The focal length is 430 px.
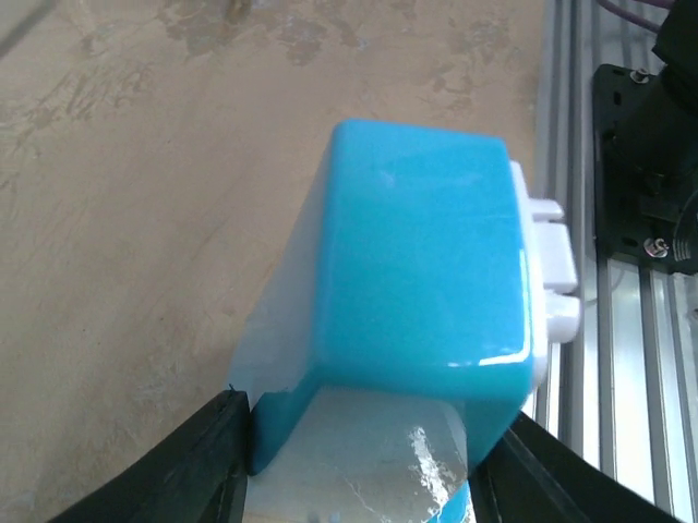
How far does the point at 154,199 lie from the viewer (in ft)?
0.92

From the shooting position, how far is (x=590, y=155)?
1.100 ft

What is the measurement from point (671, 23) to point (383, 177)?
27.7 cm

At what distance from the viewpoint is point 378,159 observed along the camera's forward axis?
73 mm

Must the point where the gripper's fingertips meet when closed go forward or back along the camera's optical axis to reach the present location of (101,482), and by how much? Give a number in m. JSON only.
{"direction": "forward", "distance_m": 0.108}

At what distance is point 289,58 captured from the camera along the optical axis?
0.35 metres

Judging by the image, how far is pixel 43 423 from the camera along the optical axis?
0.21 metres

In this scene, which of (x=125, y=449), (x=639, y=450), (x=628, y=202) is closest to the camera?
(x=125, y=449)

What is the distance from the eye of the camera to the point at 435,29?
39.0cm

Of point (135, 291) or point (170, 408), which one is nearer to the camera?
point (170, 408)

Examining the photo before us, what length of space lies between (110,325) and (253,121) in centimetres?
17.4

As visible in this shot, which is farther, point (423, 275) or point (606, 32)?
point (606, 32)

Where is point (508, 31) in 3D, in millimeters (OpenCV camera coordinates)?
(150, -221, 401)

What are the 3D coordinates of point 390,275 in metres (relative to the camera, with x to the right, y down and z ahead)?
(0.006, 0.002, 0.064)

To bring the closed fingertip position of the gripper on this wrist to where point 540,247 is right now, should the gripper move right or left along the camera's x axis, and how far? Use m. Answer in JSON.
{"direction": "right", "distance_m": 0.031}

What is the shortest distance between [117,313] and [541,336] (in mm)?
242

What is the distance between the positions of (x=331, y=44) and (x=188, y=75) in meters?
0.12

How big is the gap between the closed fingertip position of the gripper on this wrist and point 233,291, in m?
0.17

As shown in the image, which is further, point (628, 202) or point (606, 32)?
point (606, 32)

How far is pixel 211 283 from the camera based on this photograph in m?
0.26

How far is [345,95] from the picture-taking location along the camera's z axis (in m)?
0.34

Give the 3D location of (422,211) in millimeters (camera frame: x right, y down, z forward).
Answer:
(12, -8, 69)

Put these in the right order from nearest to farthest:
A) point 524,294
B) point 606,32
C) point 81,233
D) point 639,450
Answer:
point 524,294 → point 639,450 → point 81,233 → point 606,32

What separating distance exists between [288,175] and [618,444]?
0.851 feet

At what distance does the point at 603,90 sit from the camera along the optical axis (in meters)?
0.36

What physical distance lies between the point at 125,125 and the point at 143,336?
0.16 metres

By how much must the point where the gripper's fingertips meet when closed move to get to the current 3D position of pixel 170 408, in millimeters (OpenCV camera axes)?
(-96, 42, 126)
